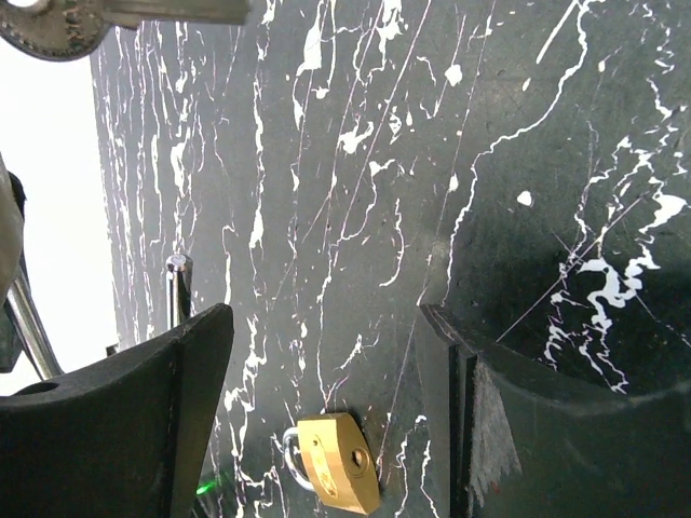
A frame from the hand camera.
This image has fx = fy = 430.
**Which is closer to where the photo was taken from, the point at (582, 42) or the point at (431, 77)?
(A) the point at (582, 42)
(B) the point at (431, 77)**
A

**Which is closer to where the photo was taken from, the point at (49, 165) or the point at (629, 216)?
(A) the point at (49, 165)
(B) the point at (629, 216)**
B

**Which is closer to where the photo was taken from, the point at (518, 86) or the point at (191, 469)?
(A) the point at (191, 469)
(B) the point at (518, 86)**
A

**From where this photo was taken, how far away is the point at (281, 161)?
(A) 10.8 centimeters
(B) 22.8 centimeters**
B

**Find the distance between the point at (49, 165) and the point at (629, 216).
(A) 61.0 centimeters
(B) 117.8 centimeters
(C) 227.3 centimeters
(D) 31.6 centimeters**
A

